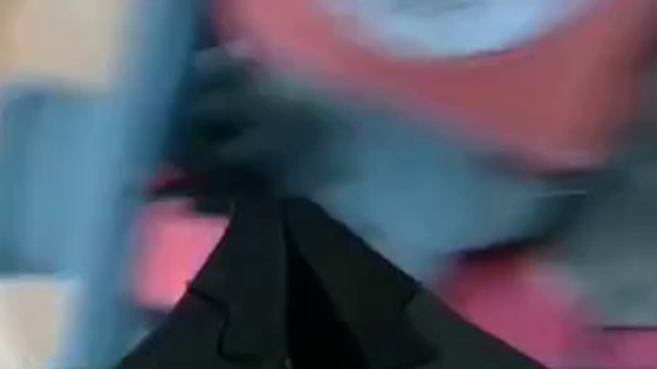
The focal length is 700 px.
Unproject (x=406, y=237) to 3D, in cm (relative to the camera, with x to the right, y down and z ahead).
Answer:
(1.3, 0.9, 12.7)

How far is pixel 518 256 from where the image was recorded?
125mm

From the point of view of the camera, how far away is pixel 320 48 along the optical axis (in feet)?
0.371

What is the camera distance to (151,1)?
130mm

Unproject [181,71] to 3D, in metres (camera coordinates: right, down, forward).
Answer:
(-0.029, -0.022, 0.131)

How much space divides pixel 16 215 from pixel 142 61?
0.055 metres

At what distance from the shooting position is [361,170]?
125 mm

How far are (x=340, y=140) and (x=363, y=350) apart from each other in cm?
6.1

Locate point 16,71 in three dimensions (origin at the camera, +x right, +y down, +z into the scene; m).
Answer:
(-0.069, -0.025, 0.144)

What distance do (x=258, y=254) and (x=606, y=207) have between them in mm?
64

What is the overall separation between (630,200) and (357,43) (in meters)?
0.050

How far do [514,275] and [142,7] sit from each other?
0.084 m

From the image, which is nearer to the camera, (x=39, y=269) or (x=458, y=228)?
(x=458, y=228)

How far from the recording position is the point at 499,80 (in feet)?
0.359

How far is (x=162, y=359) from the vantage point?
0.200ft

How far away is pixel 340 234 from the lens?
94 mm

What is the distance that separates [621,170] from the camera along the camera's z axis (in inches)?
4.65

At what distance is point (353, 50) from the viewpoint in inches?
4.39

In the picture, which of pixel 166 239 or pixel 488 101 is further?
pixel 166 239

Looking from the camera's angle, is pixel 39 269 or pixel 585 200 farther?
pixel 39 269
